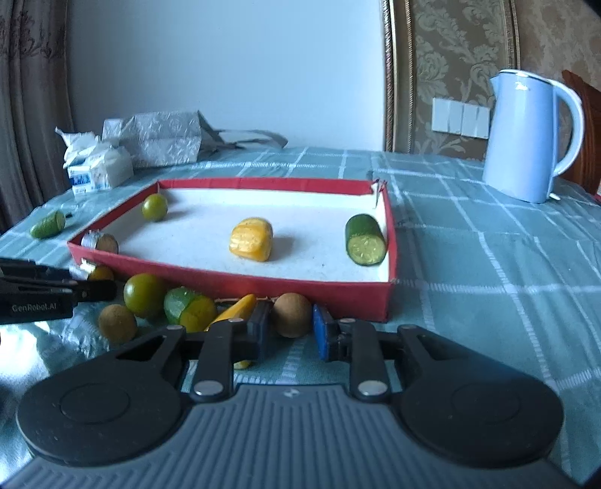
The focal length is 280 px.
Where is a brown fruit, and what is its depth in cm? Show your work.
Pixel: (291, 313)
Edge pixels: (291, 292), (291, 337)
Size in the image = 337 - 292 = 45 px
Actual size ~ 2.6 cm
Depth = focal length * actual size / size in the image = 280 * 2.6 / 45 = 16.2 cm
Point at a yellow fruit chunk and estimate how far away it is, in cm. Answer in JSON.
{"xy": [251, 238], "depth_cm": 24.8}
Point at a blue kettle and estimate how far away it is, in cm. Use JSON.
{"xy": [522, 165], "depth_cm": 35.1}
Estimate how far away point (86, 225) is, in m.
0.352
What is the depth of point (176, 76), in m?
0.756
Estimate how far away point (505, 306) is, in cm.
17.6
